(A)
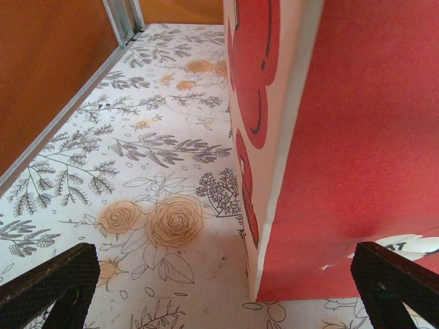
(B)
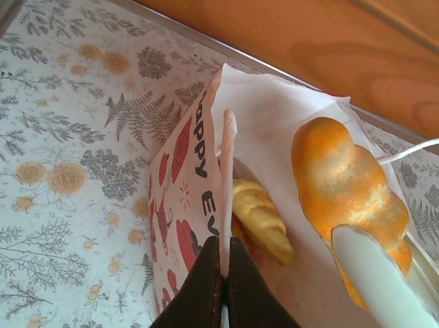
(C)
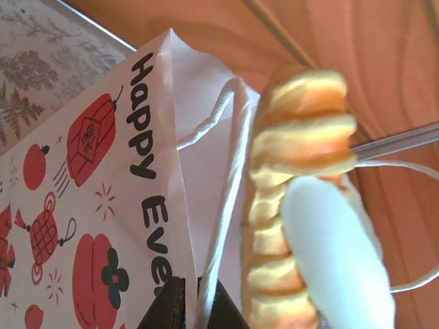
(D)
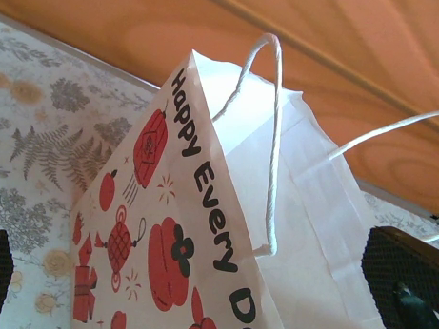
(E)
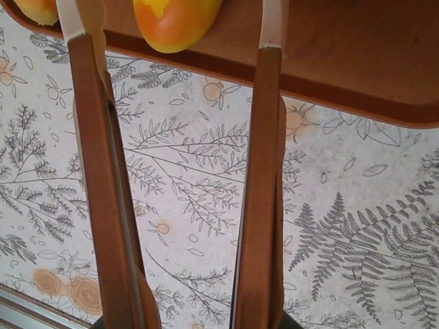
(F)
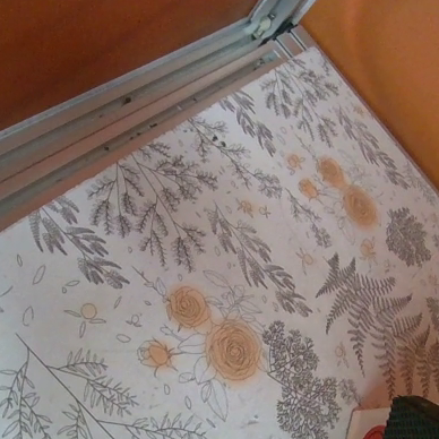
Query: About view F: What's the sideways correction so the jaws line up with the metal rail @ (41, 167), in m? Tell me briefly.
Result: Roughly 0.091 meters to the left for the metal rail @ (41, 167).
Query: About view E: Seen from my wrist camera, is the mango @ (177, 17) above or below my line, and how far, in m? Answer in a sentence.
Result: You need 0.081 meters up.
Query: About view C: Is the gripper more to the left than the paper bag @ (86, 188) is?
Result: no
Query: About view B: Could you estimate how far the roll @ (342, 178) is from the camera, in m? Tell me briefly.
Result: 0.152 meters or so.
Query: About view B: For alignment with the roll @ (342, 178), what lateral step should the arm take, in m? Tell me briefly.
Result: 0.064 meters to the right.
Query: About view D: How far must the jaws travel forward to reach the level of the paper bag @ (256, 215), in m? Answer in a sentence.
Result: I'd say 0.191 meters.
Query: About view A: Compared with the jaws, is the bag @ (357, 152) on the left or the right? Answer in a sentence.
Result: Pretty sure it's right.
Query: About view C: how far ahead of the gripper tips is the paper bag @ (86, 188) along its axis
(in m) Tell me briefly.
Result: Something like 0.102 meters.
